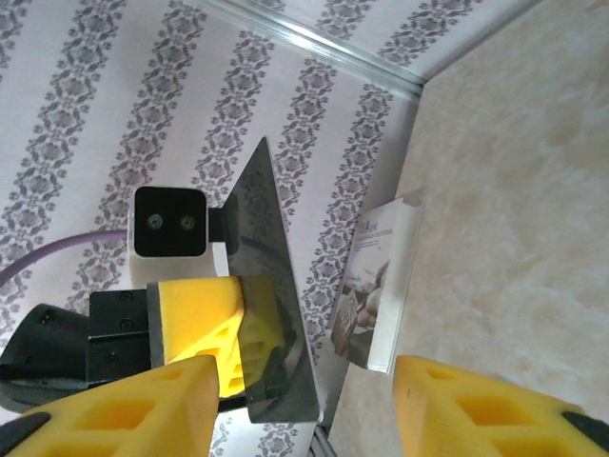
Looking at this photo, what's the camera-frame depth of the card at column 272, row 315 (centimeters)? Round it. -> 12 cm
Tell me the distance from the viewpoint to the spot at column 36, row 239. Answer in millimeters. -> 626 mm
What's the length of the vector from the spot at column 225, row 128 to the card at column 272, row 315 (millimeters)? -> 646 mm
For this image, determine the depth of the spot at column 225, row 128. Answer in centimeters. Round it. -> 71 cm
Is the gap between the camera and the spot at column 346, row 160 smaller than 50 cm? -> No
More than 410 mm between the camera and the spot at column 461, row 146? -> Yes
